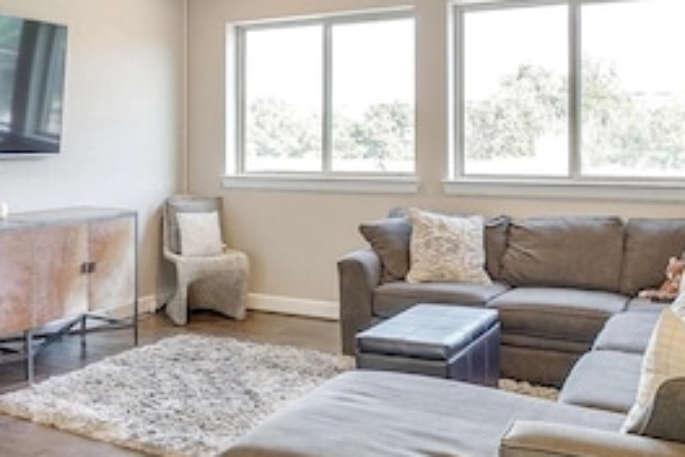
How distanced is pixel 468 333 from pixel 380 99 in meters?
2.63

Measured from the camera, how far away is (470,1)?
17.8ft

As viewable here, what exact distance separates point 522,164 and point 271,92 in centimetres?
196

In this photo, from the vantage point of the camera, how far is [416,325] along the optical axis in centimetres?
365

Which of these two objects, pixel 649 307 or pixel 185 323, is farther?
pixel 185 323

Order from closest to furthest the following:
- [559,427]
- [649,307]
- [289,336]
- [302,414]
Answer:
[559,427] < [302,414] < [649,307] < [289,336]

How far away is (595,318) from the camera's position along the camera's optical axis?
4.27 metres

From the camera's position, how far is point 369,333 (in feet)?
11.5

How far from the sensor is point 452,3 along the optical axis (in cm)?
547

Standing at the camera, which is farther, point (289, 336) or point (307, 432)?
point (289, 336)

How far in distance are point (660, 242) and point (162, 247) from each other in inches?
132

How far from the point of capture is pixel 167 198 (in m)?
6.15

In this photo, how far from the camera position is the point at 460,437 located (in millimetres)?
2281

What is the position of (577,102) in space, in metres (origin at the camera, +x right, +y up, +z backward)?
(1.42, 0.80, -5.30)

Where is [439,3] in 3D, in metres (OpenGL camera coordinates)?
(0.63, 1.51, -5.49)

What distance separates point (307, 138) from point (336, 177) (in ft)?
1.39

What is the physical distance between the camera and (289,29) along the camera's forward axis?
20.1 ft

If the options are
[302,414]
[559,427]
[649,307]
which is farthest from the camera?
[649,307]

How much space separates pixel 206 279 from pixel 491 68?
2413 mm

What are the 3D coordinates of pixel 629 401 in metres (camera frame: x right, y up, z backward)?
(0.85, -0.52, -2.73)

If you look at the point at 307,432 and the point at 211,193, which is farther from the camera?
the point at 211,193

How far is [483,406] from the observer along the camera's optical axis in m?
2.58

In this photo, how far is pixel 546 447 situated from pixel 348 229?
411 centimetres
